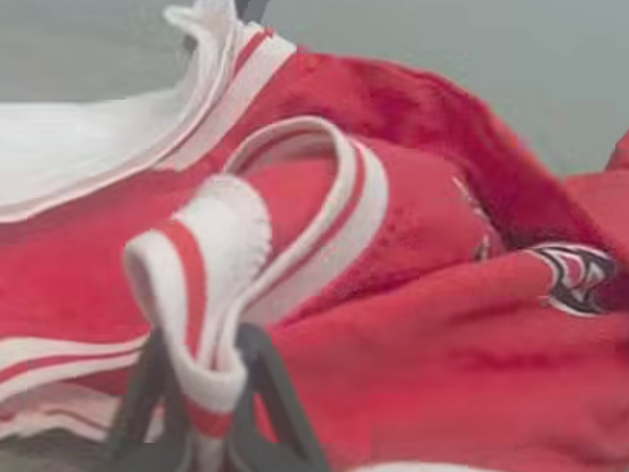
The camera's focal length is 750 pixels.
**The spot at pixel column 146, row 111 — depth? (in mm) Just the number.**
227

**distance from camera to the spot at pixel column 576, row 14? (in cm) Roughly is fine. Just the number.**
83

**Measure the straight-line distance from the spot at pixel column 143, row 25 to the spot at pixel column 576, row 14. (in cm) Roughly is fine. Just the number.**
46

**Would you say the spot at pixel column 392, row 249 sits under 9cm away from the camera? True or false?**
False.

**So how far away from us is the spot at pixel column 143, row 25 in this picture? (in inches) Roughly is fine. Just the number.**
25

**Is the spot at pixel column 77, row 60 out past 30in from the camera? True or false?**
False.

